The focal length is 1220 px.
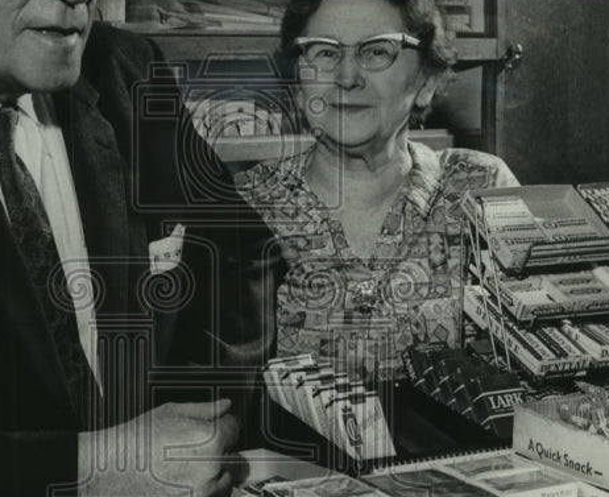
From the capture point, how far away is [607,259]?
2634 millimetres

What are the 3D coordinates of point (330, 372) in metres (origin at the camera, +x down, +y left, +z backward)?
(0.25, -0.05, -2.53)

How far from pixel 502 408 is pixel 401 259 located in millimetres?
368

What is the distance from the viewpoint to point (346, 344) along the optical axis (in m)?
2.54

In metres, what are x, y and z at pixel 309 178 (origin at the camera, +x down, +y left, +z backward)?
(-0.14, -0.01, -2.51)

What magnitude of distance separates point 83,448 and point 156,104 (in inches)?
27.5

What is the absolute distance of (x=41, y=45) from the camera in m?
2.34

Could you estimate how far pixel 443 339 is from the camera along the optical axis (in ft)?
8.47

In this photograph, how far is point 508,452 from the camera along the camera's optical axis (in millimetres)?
2515

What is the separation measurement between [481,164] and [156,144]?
71 centimetres

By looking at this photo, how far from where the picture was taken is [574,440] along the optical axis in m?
2.45

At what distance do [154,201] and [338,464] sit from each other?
0.65 m

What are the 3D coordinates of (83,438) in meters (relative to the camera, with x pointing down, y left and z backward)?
(0.37, 0.44, -2.41)

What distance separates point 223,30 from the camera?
2410 mm

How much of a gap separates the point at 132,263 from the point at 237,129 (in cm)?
34

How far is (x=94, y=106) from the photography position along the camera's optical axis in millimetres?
2398

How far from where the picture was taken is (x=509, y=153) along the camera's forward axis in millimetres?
2650
